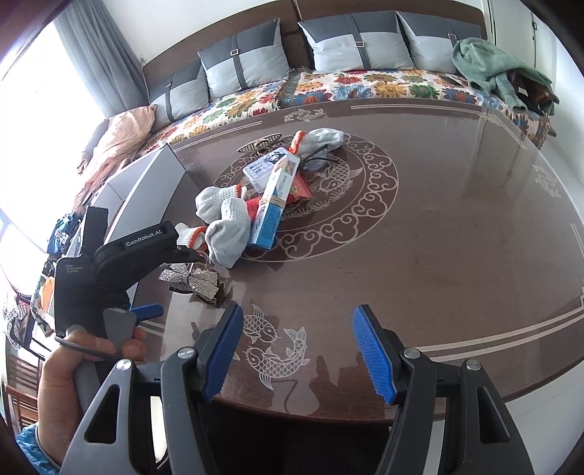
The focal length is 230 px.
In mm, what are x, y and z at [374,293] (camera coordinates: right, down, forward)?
(92, 49, 248)

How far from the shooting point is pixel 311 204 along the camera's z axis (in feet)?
1.132

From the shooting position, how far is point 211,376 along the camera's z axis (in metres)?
0.073

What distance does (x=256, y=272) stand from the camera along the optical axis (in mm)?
306

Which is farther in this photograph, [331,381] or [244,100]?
[244,100]

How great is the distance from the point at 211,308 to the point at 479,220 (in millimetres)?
414

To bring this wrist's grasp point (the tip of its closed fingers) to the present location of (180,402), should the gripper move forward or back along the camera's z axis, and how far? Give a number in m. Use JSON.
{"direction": "back", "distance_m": 0.076}

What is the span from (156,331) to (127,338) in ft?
0.639

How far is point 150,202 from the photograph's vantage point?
416 mm

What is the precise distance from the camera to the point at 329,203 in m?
0.336

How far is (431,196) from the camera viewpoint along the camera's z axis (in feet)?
0.966

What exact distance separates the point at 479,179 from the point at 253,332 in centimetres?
44.1

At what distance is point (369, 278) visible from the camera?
25.9 centimetres

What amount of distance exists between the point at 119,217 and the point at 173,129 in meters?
1.112

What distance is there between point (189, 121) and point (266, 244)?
4.085 feet

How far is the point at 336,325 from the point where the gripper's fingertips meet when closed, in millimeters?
128

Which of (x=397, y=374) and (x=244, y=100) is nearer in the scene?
(x=397, y=374)

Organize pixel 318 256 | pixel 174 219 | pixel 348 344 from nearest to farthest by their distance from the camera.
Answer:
pixel 348 344 → pixel 318 256 → pixel 174 219

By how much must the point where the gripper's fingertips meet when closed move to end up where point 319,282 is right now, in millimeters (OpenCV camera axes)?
(28, 2, 145)

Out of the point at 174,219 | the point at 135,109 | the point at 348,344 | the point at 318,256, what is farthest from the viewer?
the point at 135,109

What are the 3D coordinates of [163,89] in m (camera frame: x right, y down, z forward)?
(-0.968, -1.180, 1.103)

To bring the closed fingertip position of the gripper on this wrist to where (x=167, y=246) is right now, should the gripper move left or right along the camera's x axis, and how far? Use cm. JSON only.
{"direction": "left", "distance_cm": 11.8}

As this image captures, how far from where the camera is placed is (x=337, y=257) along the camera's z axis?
285 mm

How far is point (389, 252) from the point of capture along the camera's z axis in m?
0.268

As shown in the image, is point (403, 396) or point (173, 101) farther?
point (173, 101)

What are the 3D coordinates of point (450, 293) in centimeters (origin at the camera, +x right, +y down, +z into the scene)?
(18.3, 5.0, 21.8)

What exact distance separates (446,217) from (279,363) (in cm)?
29.6
